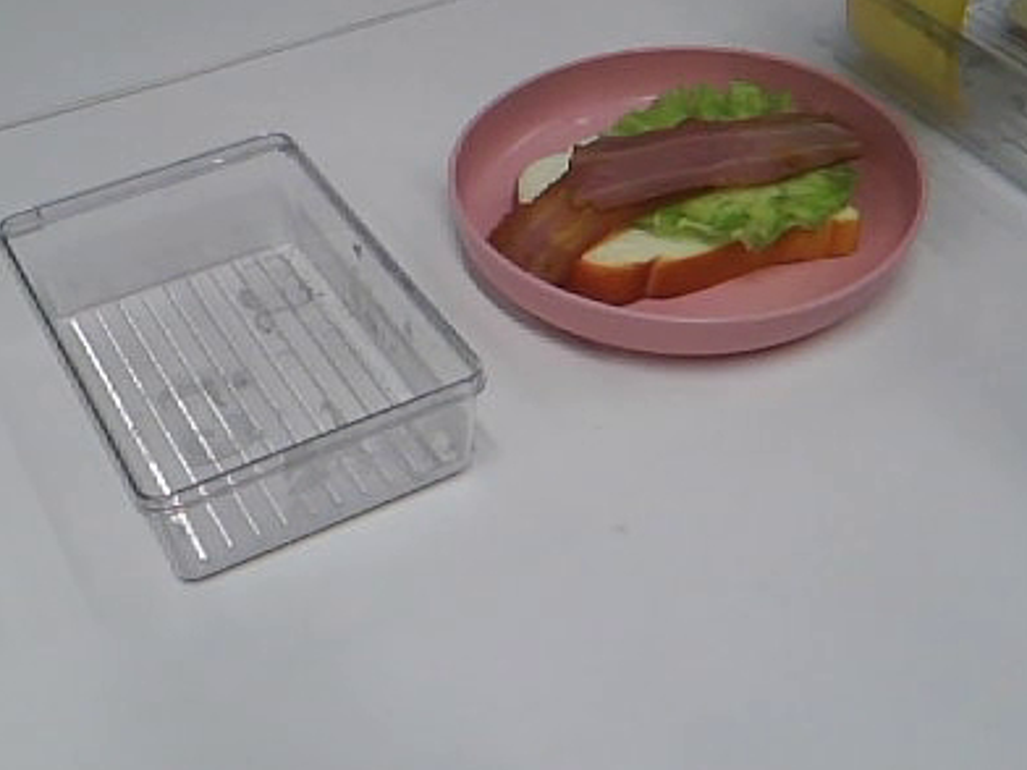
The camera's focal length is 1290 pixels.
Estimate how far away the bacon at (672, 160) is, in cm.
59.1
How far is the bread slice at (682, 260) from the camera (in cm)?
57.9
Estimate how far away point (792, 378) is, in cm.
52.9
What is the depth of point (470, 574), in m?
0.467
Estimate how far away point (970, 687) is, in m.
0.427
